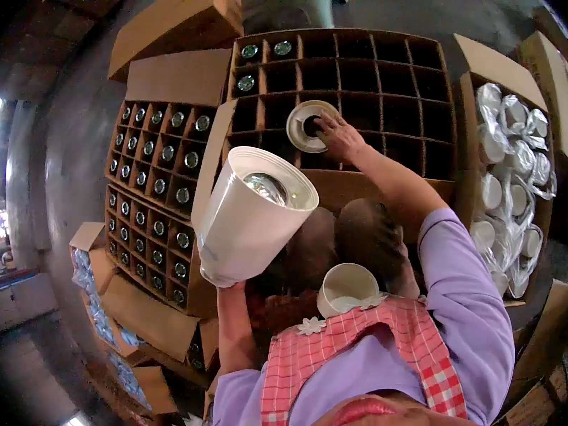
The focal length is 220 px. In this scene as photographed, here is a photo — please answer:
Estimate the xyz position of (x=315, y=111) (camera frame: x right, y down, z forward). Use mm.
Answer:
(79, -252, 503)

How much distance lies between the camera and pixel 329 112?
48.3 cm

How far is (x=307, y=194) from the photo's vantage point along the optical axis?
0.33 metres

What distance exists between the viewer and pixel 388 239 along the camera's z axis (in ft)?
1.22

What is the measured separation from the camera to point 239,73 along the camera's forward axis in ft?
1.89

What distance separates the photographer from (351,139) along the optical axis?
0.43 m

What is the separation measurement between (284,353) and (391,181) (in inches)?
13.10

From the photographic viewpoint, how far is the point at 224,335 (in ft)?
1.20

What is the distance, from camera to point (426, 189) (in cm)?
31.7

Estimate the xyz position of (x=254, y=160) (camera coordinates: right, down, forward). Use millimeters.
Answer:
(-43, -77, 315)

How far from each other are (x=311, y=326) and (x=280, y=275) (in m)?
0.17

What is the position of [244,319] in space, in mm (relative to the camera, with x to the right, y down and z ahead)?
(-78, 207, 390)

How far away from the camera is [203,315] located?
695mm

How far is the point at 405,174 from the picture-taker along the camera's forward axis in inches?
13.48
